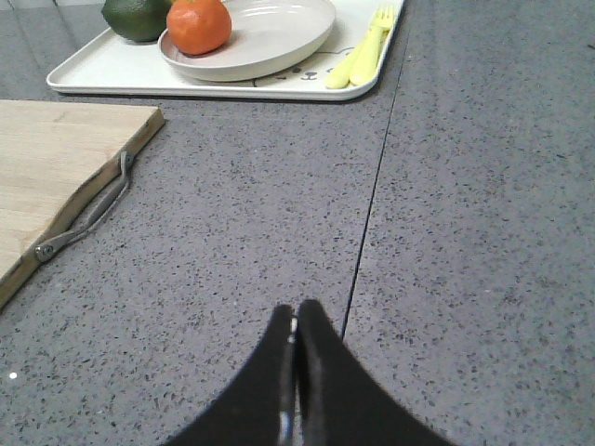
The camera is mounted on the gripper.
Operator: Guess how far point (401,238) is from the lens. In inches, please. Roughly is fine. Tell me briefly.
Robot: Looking through the camera, point (401,238) is about 12 in away.
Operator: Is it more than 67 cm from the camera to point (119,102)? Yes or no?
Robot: No
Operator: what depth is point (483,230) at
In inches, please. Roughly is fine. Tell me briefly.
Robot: Looking through the camera, point (483,230) is about 11 in away.
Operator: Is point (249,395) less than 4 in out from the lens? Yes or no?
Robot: Yes
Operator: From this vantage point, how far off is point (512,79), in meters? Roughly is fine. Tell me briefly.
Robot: Along the camera's viewing axis, point (512,79) is 0.41 m out.
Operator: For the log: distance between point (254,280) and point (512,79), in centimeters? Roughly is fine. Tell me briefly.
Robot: The distance of point (254,280) from point (512,79) is about 30 cm.
